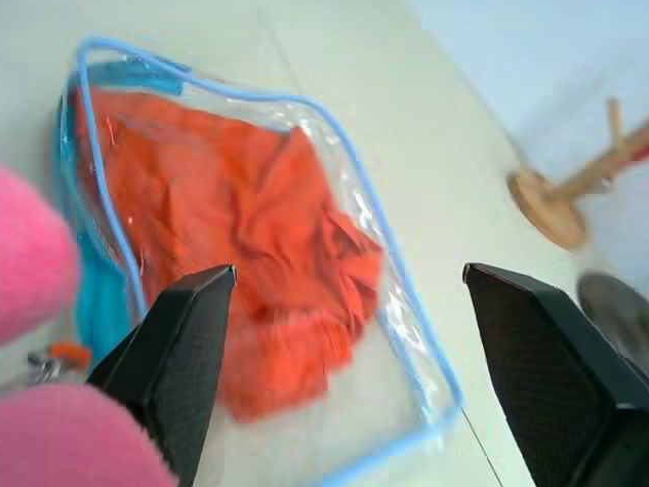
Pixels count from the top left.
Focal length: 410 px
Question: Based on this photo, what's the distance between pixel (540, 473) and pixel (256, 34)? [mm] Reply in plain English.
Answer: The segment joining pixel (540, 473) and pixel (256, 34) has a length of 437 mm.

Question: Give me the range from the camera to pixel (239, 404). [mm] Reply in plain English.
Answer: Pixel (239, 404) appears at a camera distance of 204 mm.

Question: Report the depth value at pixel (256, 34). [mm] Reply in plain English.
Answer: The scene depth at pixel (256, 34) is 410 mm.

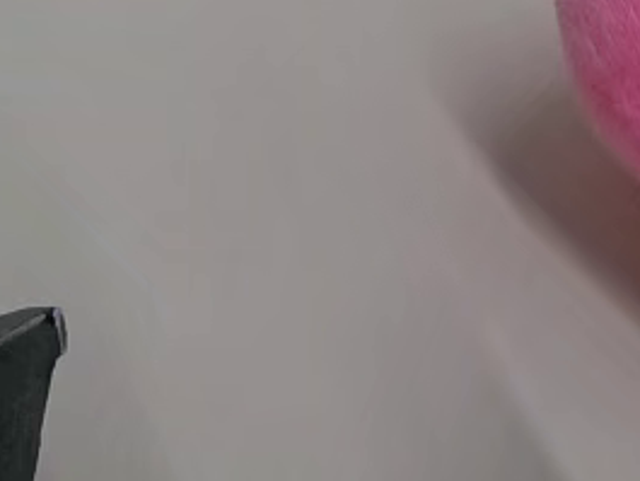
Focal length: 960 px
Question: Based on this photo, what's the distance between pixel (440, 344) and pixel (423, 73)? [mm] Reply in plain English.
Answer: The segment joining pixel (440, 344) and pixel (423, 73) has a length of 63 mm.

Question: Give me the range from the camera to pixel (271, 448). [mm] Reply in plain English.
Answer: Pixel (271, 448) appears at a camera distance of 148 mm.

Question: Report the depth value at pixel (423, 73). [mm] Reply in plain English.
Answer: The scene depth at pixel (423, 73) is 197 mm.

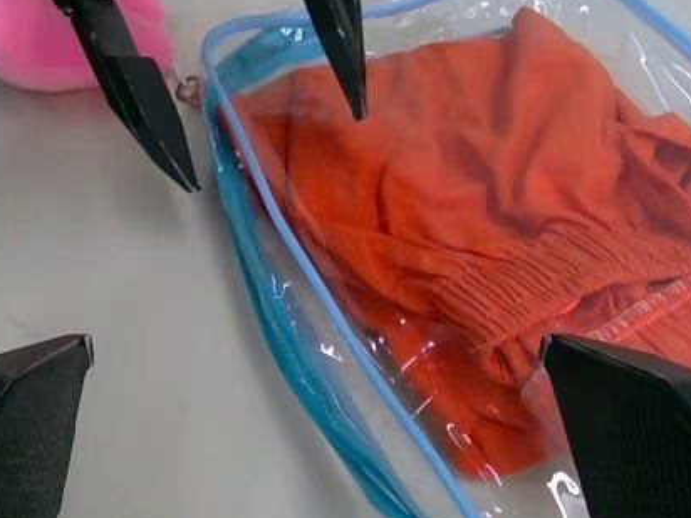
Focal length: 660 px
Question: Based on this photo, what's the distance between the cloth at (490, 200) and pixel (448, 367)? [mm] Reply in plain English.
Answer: The segment joining the cloth at (490, 200) and pixel (448, 367) has a length of 69 mm.

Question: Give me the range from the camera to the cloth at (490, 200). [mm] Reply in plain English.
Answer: The cloth at (490, 200) appears at a camera distance of 249 mm.

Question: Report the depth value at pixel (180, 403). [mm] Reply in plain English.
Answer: The scene depth at pixel (180, 403) is 216 mm.

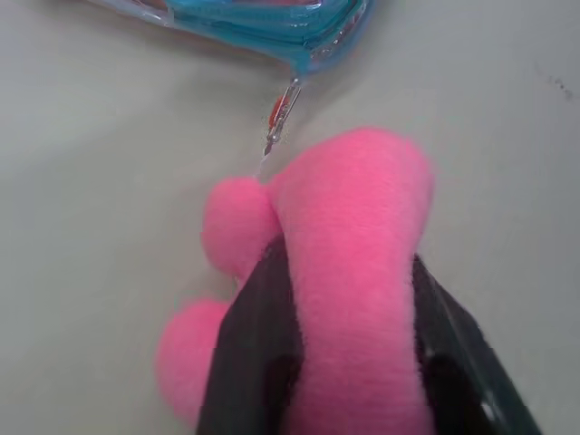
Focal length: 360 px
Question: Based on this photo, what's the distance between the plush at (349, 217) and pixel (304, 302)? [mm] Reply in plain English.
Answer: The segment joining the plush at (349, 217) and pixel (304, 302) has a length of 17 mm.

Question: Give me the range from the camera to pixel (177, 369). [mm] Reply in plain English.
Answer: Pixel (177, 369) appears at a camera distance of 77 mm.

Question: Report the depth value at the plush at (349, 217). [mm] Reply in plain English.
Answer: The scene depth at the plush at (349, 217) is 64 mm.

